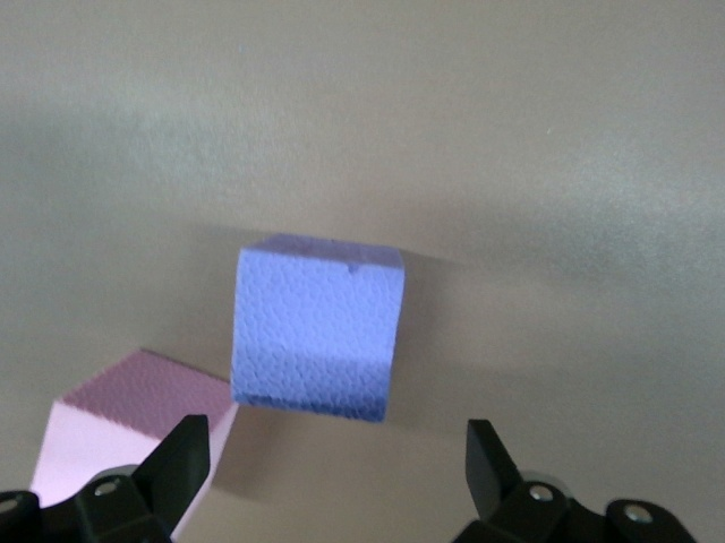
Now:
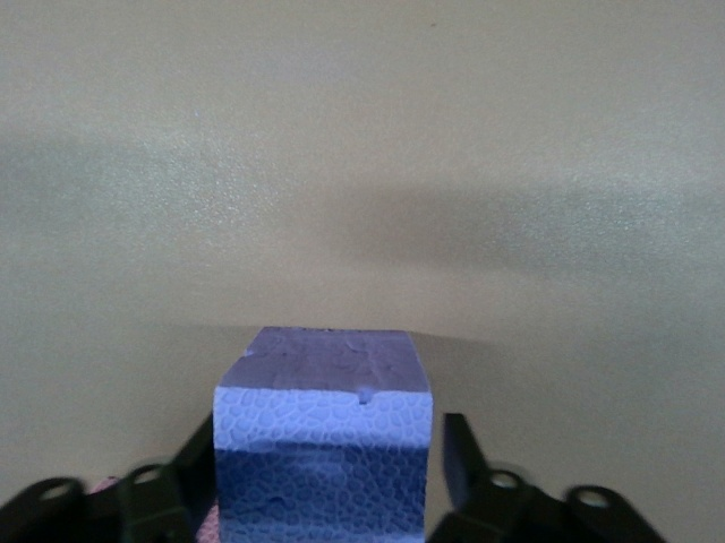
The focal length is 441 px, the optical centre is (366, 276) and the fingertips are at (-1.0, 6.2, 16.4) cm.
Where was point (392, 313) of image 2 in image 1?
[385, 232]
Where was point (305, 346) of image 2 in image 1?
[311, 245]
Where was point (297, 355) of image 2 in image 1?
[304, 247]
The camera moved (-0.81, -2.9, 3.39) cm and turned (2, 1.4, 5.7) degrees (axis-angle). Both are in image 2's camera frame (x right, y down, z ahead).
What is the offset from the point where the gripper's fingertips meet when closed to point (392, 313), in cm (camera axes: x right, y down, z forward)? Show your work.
Same point in image 1: (385, 232)
Lens distortion: small
Without the rotation = (385, 232) rotated by (-2, -1.4, -5.7) degrees = (371, 246)
Shift in y = 246 - 313 = -67 px
Pixels from centre = 246 - 276 = -30 px
Depth = (focal length * move down - pixels from centre * move ahead) / shift = (441 * (-2.9) - (-30) * 3.39) / (-67) = (-1278.9 - (-101.7)) / (-67) = -1177.2 / (-67) = 17.6 cm
Right of the camera = (x - centre x) * depth / focal length = (392 - 366) * 17.6 / 441 = 1.0 cm
Down from the camera = (y - centre y) * depth / focal length = (313 - 276) * 17.6 / 441 = 1.5 cm
From the fingertips = (right, down, depth) - fingertips = (1.0, 1.5, 17.6) - (-1.0, 6.2, 16.4) = (2.0, -4.7, 1.2) cm
If I closed now, would that point be between the fingertips? no
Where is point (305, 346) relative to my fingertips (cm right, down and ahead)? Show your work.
Same point in image 1: (311, 245)
Lens distortion: small
Without the rotation = (311, 245) rotated by (-2, -1.4, -5.7) degrees = (298, 266)
Shift in y = 266 - 346 = -80 px
Pixels from centre = 266 - 276 = -10 px
Depth = (focal length * move down - pixels from centre * move ahead) / shift = (441 * (-2.9) - (-10) * 3.39) / (-80) = (-1278.9 - (-33.9)) / (-80) = -1245 / (-80) = 15.6 cm
Right of the camera = (x - centre x) * depth / focal length = (305 - 366) * 15.6 / 441 = -2.2 cm
Down from the camera = (y - centre y) * depth / focal length = (346 - 276) * 15.6 / 441 = 2.5 cm
From the fingertips = (right, down, depth) - fingertips = (-2.2, 2.5, 15.6) - (-1.0, 6.2, 16.4) = (-1.2, -3.7, -0.8) cm
If I closed now, would that point be between the fingertips? no
